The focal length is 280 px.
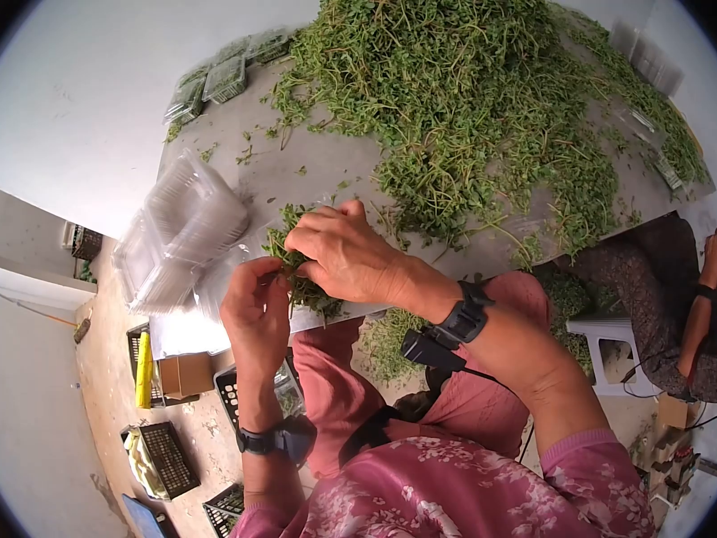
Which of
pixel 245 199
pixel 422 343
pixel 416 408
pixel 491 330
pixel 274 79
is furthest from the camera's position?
pixel 416 408

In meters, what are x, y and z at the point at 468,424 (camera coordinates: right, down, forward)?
(0.162, 0.227, 0.334)

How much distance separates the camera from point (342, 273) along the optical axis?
0.247 meters

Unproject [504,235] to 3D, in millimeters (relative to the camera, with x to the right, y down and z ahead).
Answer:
(188, -45, 318)

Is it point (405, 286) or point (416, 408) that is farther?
point (416, 408)

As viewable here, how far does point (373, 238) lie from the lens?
0.858ft

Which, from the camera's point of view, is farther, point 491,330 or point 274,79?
point 274,79

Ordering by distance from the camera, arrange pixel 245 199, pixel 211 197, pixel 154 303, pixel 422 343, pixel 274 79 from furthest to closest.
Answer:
pixel 274 79 → pixel 245 199 → pixel 154 303 → pixel 211 197 → pixel 422 343

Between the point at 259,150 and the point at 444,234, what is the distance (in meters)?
0.356

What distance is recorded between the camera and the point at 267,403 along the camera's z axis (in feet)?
0.823

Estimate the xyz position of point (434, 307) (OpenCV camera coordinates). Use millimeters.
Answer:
(69, 35, 241)

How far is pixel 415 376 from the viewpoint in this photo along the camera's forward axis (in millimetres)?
1033

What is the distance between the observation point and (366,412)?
1.536 ft

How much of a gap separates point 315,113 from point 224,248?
29.1cm

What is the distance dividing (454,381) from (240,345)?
29.3 cm

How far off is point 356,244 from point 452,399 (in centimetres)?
27.8

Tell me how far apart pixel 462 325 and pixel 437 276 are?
0.171 feet

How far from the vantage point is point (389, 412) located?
18.92 inches

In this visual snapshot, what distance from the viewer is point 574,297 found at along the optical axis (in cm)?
89.9

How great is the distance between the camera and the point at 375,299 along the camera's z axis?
0.252 metres

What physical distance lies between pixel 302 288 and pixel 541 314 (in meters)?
0.289

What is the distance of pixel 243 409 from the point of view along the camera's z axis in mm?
250

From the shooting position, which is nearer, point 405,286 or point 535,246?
point 405,286
